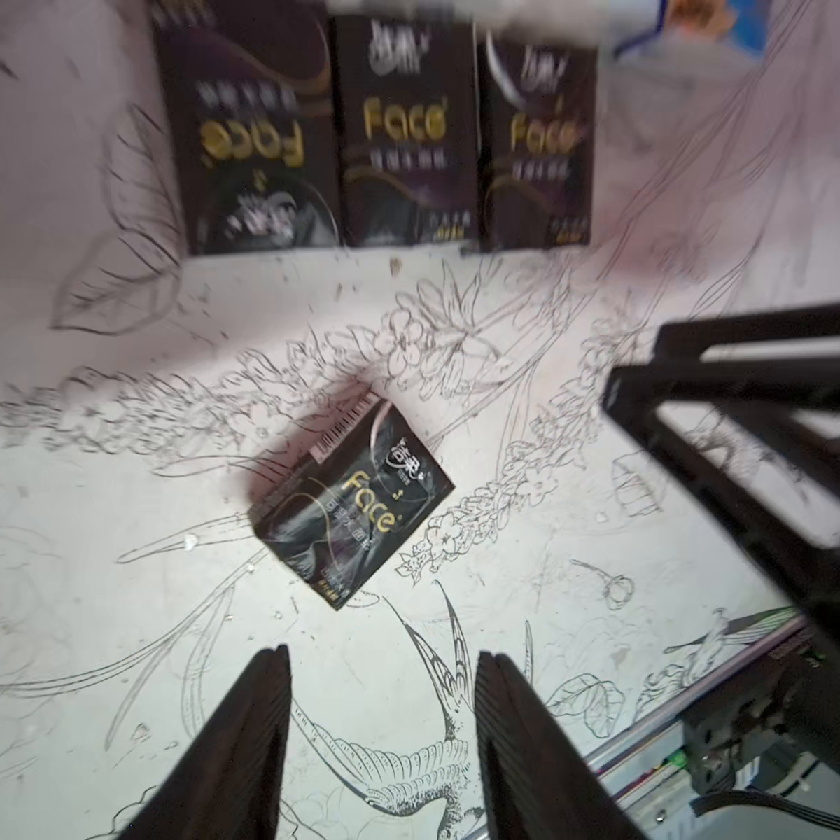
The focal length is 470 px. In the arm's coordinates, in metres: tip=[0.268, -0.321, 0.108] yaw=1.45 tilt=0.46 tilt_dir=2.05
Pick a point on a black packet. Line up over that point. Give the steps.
Black packet: at (368, 485)
Going straight down, the gripper lands at: (307, 527)
Offset right in the image ≈ 0.021 m
Offset up in the image ≈ 0.012 m
Image right, in the arm's axes = (cos(yaw), sin(yaw)) = (cos(1.45), sin(1.45)) = (0.121, 0.993)
Image up, in the arm's axes = (-sin(yaw), cos(yaw)) = (-0.993, 0.121)
Move = offset right × image right + offset up × image up = 0.021 × (0.121, 0.993) + 0.012 × (-0.993, 0.121) = (-0.009, 0.022) m
Target = tip + move = (0.268, -0.321) + (-0.009, 0.022) = (0.259, -0.299) m
Distance to move = √((-0.009)² + 0.022²) = 0.024 m
Lined up to begin with (within 0.02 m)? 0.024 ≥ 0.02, so no
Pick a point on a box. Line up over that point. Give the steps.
Box: at (405, 62)
Going straight down, the gripper lands at: (307, 527)
Offset right in the image ≈ 0.033 m
Offset up in the image ≈ 0.134 m
Image right, in the arm's axes = (cos(yaw), sin(yaw)) = (cos(1.45), sin(1.45)) = (0.121, 0.993)
Image up, in the arm's axes = (-sin(yaw), cos(yaw)) = (-0.993, 0.121)
Move = offset right × image right + offset up × image up = 0.033 × (0.121, 0.993) + 0.134 × (-0.993, 0.121) = (-0.129, 0.049) m
Target = tip + move = (0.268, -0.321) + (-0.129, 0.049) = (0.139, -0.272) m
Distance to move = √((-0.129)² + 0.049²) = 0.138 m
Lined up to begin with (within 0.02 m)? 0.138 ≥ 0.02, so no
